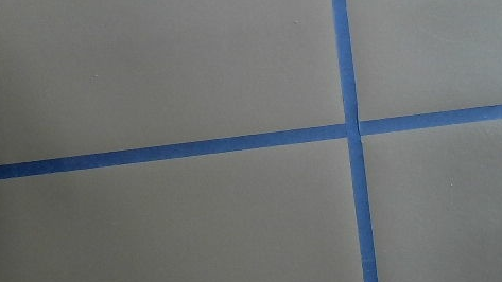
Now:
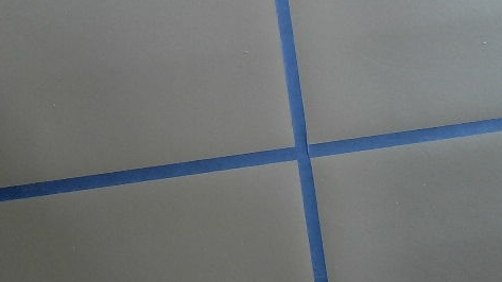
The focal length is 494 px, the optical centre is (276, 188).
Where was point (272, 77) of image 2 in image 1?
[322, 50]
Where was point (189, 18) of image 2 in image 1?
out of view
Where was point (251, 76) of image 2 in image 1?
[300, 48]
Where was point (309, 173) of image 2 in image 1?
[359, 151]
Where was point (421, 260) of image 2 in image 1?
[476, 245]
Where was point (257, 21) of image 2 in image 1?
out of view
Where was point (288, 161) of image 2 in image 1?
[337, 139]
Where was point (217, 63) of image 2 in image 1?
[265, 33]
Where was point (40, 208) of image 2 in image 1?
[81, 182]
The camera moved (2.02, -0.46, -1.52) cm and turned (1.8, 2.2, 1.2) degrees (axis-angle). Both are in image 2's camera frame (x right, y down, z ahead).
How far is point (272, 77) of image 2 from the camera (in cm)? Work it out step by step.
Match in image 1: (322, 50)
Lens distortion: small
Without the rotation = (322, 50) rotated by (-1.8, -2.2, -1.2) degrees = (300, 66)
Disparity in x = 300 − 272 = 28 px
Pixels from centre = 300 − 276 = 24 px
Depth = (focal length × move right − pixels from centre × move ahead) ÷ disparity = (494 × 2.02 − 24 × (-1.52)) ÷ 28 = (997.88 − (-36.48)) ÷ 28 = 1034.36 ÷ 28 = 36.9 cm
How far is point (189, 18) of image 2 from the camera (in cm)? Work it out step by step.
Match in image 1: out of view, so can't triangulate
Estimated depth ≈ 36.0 cm
